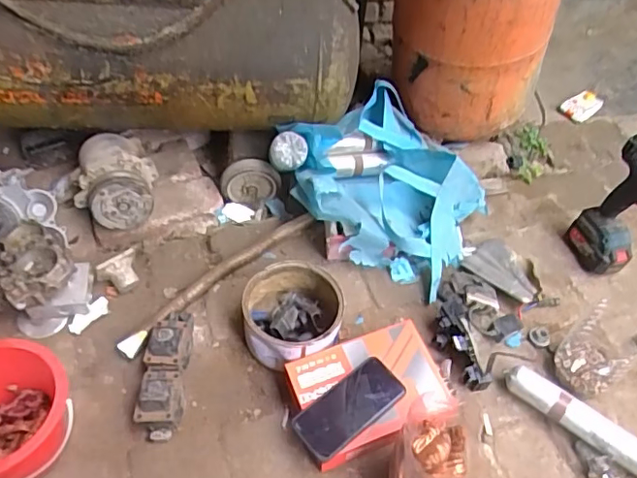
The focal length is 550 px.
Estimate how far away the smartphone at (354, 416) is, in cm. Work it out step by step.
Opposite edges: (303, 446), (393, 374)
Actual size across the view ≈ 16.2 cm
Size in pixels = sqrt((393 - 303)^2 + (446 - 374)^2) = 115 px
Distance from the camera = focal length * actual size / size in pixels = 550 * 16.2 / 115 = 77.5 cm
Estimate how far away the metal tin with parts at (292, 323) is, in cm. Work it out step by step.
Opposite edges: (279, 262), (279, 371)
Actual size across the view ≈ 17.4 cm
Size in pixels = 371 - 262 = 109 px
Distance from the camera = focal length * actual size / size in pixels = 550 * 17.4 / 109 = 87.8 cm
